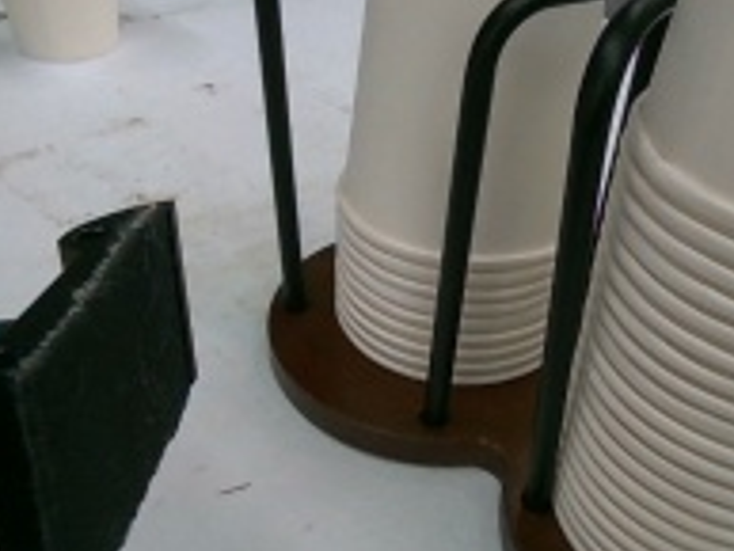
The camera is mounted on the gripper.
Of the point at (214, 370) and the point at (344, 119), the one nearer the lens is the point at (214, 370).
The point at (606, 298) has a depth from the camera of 160 mm.
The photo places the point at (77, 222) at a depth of 326 mm.
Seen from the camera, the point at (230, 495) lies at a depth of 218 mm.
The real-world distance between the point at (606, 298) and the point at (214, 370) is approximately 137 mm.
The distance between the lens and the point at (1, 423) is 69 mm.
